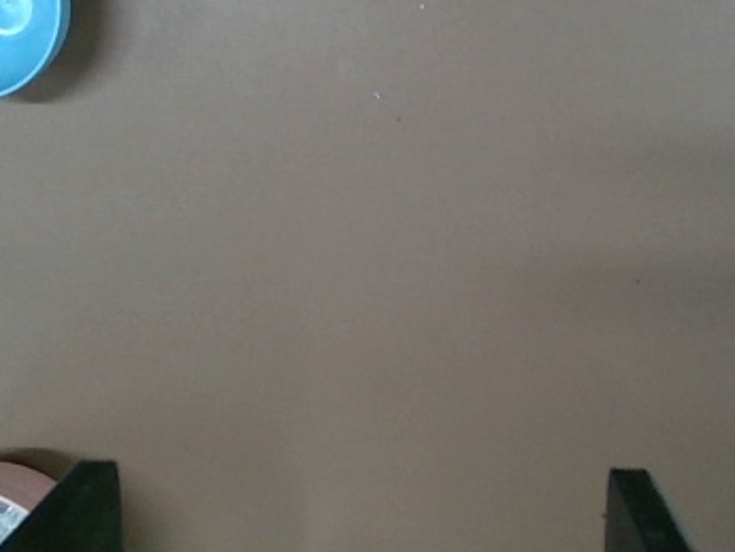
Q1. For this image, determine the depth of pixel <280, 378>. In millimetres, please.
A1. 661mm

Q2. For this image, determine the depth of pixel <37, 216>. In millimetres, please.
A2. 647mm

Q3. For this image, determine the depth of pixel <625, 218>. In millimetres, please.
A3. 598mm

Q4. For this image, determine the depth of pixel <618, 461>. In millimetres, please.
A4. 650mm

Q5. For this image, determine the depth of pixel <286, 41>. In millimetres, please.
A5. 590mm

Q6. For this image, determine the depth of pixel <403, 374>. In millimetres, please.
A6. 649mm

